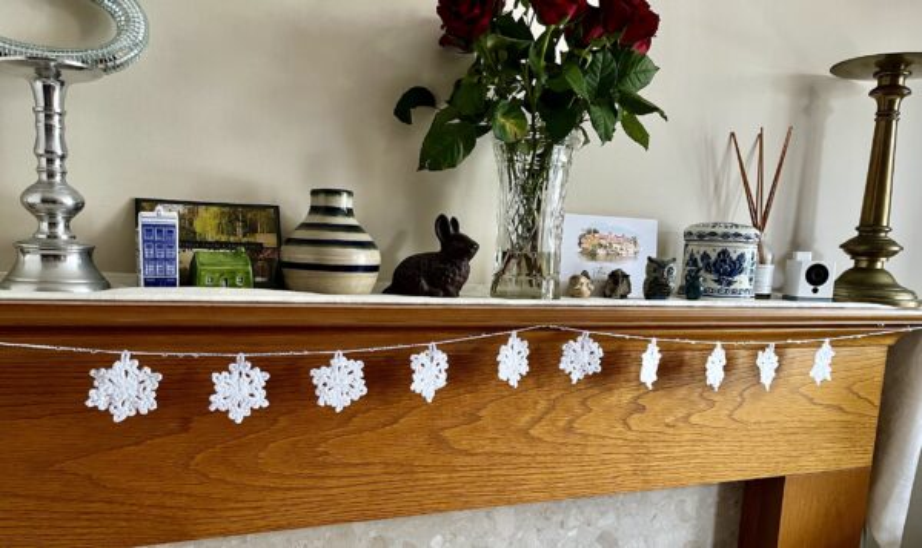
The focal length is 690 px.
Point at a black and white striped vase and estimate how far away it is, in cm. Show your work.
Pixel: (331, 249)
Endpoints: (325, 189), (335, 293)
Size in pixels = √((335 − 325)² + (293 − 189)²) = 104 px
Physical size ≈ 11.6 cm
Distance from the camera = focal length × physical size / size in pixels = 690 × 11.6 / 104 = 77.0 cm
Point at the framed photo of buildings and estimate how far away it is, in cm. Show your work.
Pixel: (226, 234)
Endpoints: (135, 204), (280, 252)
Size in pixels = √((280 − 135)² + (252 − 204)²) = 153 px
Physical size ≈ 18.1 cm
Distance from the camera = focal length × physical size / size in pixels = 690 × 18.1 / 153 = 81.6 cm
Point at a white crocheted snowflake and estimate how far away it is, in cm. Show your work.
Pixel: (123, 389)
Endpoints: (89, 393), (159, 384)
Size in pixels = √((159 − 89)² + (393 − 384)²) = 71 px
Physical size ≈ 6.7 cm
Distance from the camera = focal length × physical size / size in pixels = 690 × 6.7 / 71 = 65.1 cm
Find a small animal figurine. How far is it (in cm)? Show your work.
Pixel: (437, 264)
Endpoints: (391, 293), (469, 238)
Size in pixels = √((469 − 391)² + (293 − 238)²) = 95 px
Physical size ≈ 11.0 cm
Distance from the camera = focal length × physical size / size in pixels = 690 × 11.0 / 95 = 79.9 cm
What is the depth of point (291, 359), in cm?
72.8
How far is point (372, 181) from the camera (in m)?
0.903
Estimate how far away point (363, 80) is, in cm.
89.2
